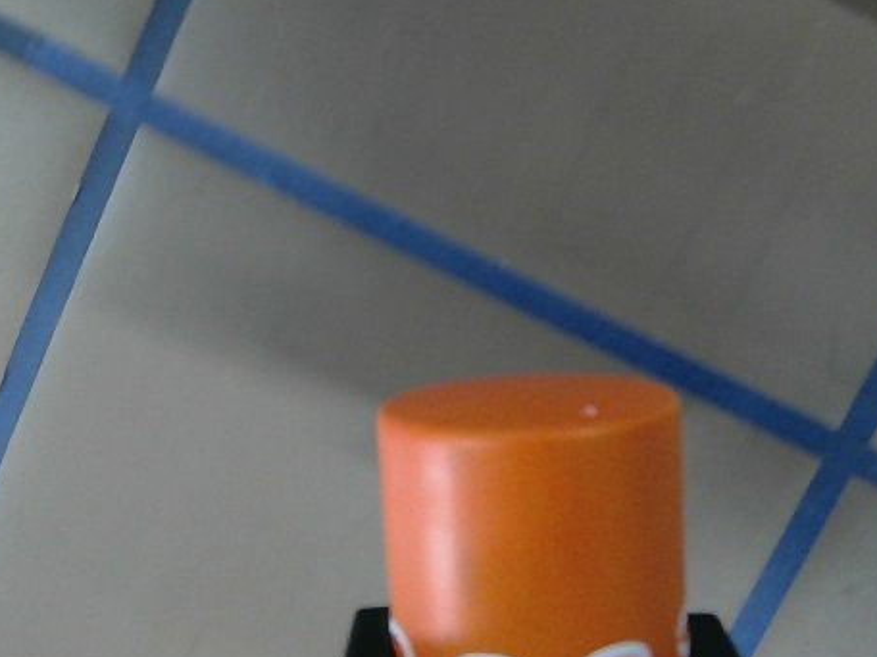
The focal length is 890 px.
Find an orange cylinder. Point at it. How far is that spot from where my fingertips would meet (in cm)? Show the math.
Where the fingertips would meet: at (545, 653), depth ≈ 16.0 cm
Orange cylinder: at (533, 485), depth ≈ 12.5 cm
Ahead = object depth - fingertip depth = 12.5 - 16.0 = -3.5 cm
Right of the fingertips ≈ -0.4 cm
Down from the fingertips ≈ -3.6 cm
Total distance = √(ahead² + right² + down²) = √((-3.5)² + (-0.4)² + (-3.6)²) = 5.0 cm
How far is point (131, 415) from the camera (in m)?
0.278
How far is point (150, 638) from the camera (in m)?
0.286
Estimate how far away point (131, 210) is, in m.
0.270
